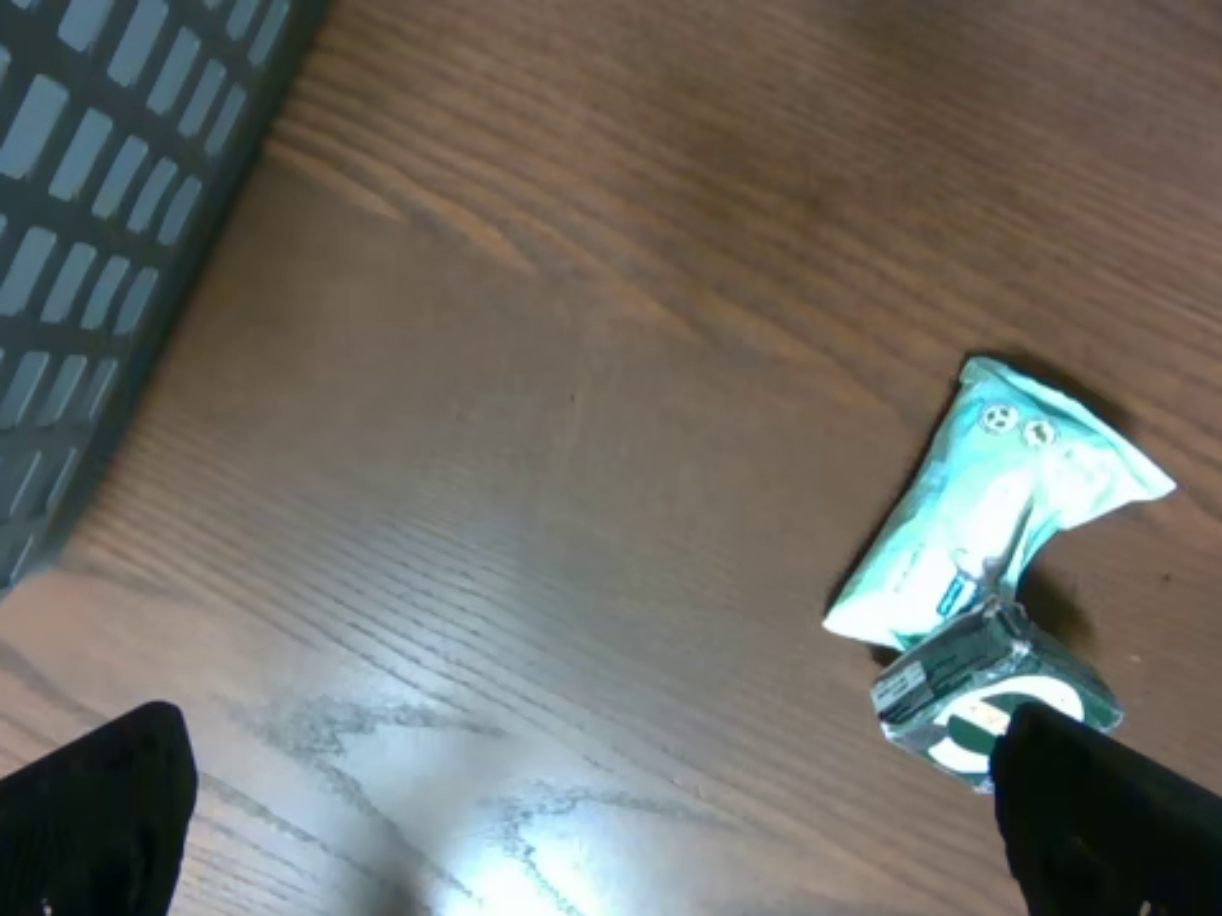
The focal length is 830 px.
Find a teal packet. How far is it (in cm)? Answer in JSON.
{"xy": [1029, 470], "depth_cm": 31.0}
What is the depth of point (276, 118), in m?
0.339
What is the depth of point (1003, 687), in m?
0.287
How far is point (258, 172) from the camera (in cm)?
33.9
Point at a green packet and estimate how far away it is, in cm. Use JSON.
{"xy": [991, 664], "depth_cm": 28.9}
